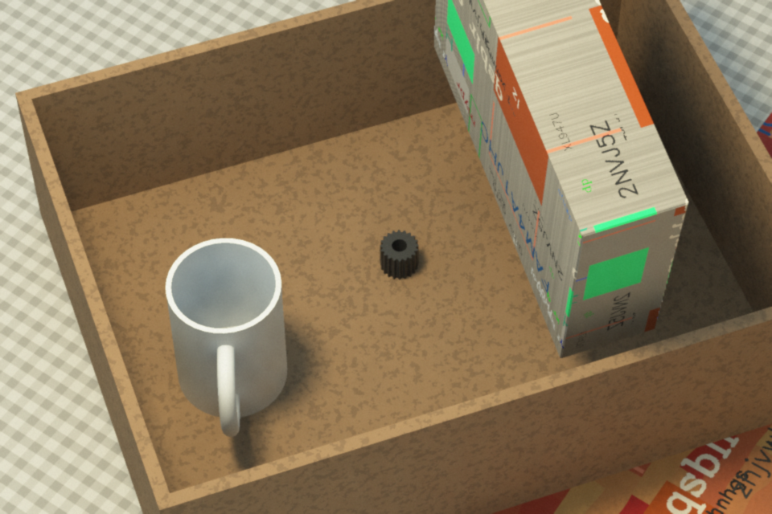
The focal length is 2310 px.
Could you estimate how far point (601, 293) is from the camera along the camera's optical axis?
125.0 cm

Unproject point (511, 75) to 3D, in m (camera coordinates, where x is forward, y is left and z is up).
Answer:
(1.222, -0.066, 0.096)

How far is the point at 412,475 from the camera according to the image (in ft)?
4.175

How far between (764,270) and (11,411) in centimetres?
45.8

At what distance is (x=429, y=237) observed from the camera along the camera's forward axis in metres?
1.453

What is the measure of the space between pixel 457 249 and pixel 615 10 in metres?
0.193

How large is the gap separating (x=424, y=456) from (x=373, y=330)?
167mm

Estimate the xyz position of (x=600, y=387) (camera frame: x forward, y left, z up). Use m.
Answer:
(1.268, -0.118, -0.072)

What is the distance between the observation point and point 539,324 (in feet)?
4.641

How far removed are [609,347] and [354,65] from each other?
23.9cm

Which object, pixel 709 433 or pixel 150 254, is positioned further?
pixel 150 254

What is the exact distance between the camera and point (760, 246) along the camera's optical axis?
1376 millimetres

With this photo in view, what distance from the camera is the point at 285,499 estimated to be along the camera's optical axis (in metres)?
1.244

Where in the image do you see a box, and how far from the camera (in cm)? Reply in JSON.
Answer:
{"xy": [567, 160], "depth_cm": 119.1}

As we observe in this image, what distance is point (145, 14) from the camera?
1566mm

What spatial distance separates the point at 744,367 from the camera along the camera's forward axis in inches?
51.50

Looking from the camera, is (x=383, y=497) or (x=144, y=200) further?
(x=144, y=200)

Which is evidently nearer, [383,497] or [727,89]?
[383,497]
